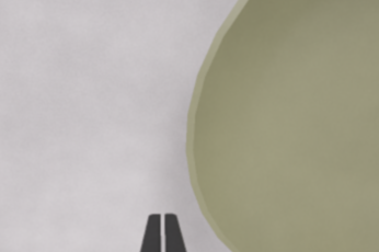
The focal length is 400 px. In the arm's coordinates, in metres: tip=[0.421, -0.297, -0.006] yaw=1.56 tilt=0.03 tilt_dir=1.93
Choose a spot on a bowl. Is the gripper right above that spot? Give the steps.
Bowl: pixel (363, 106)
Where the gripper would land: (156, 116)
Gap right in the picture: about 0.097 m
Gap up in the picture: about 0.004 m
Picture right, in the arm's axes = (cos(yaw), sin(yaw)) = (cos(1.56), sin(1.56)) = (0.011, 1.000)
Picture up, in the arm's axes = (-sin(yaw), cos(yaw)) = (-1.000, 0.011)
Move = gap right * picture right + gap up * picture up = 0.097 * (0.011, 1.000) + 0.004 * (-1.000, 0.011) = (-0.003, 0.097) m
Target = tip + move = (0.421, -0.297) + (-0.003, 0.097) = (0.418, -0.200) m
Length of the move = sqrt((-0.003)^2 + 0.097^2) = 0.097 m
Lined up (within 0.02 m)? 0.097 >= 0.02, so no
